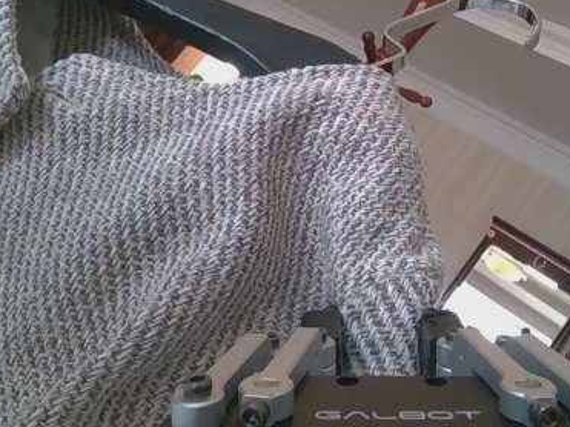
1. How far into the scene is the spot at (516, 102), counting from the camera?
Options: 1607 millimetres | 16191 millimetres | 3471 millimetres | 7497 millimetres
3471 millimetres
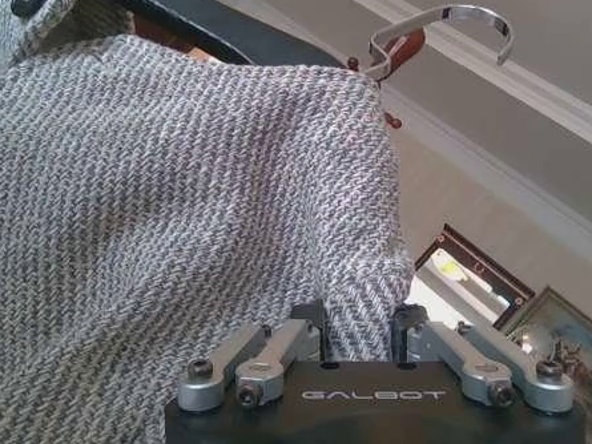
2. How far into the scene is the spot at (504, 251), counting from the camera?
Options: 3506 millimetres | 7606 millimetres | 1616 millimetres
3506 millimetres
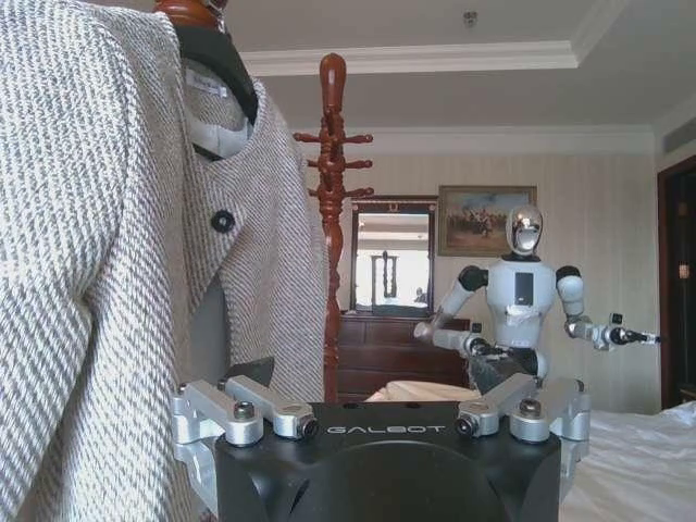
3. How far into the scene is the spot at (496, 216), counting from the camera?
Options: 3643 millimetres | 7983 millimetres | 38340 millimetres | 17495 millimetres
3643 millimetres
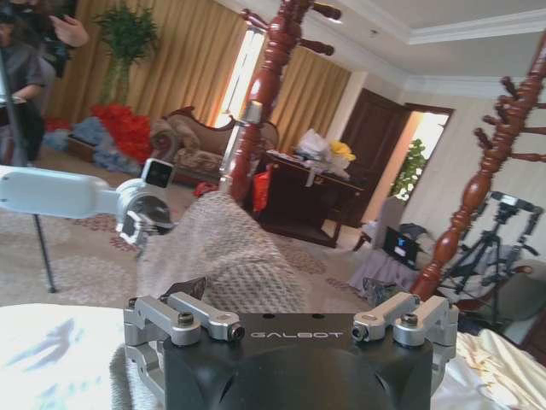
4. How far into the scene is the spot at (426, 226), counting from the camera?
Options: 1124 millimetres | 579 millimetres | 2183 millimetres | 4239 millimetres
4239 millimetres
